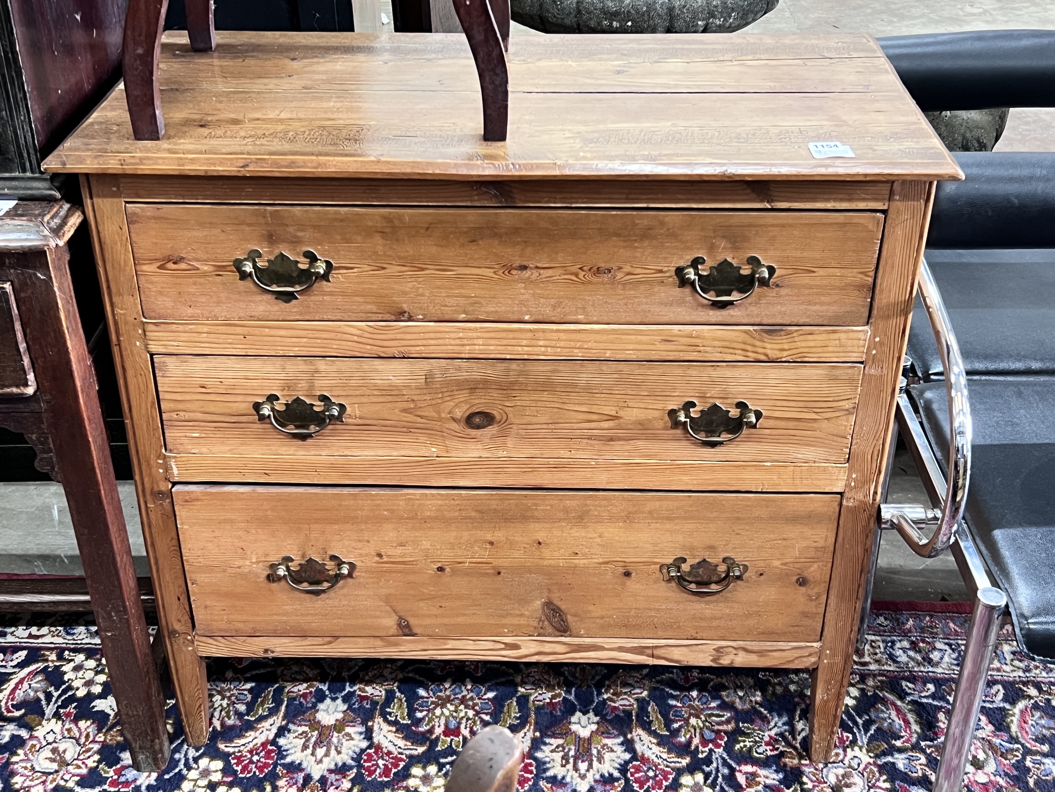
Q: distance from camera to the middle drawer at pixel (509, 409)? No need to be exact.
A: 6 feet
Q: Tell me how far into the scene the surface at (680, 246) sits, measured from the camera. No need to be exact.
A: 6 feet
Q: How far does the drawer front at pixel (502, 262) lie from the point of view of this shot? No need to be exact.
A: 6 feet
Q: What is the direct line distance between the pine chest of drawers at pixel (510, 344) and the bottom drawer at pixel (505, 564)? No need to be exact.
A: 1 foot
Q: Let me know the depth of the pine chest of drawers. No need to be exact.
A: 6 feet
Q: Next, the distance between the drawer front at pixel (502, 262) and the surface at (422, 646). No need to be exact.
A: 2 feet
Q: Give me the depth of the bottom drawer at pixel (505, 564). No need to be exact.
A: 7 feet
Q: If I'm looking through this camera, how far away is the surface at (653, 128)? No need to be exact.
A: 6 feet
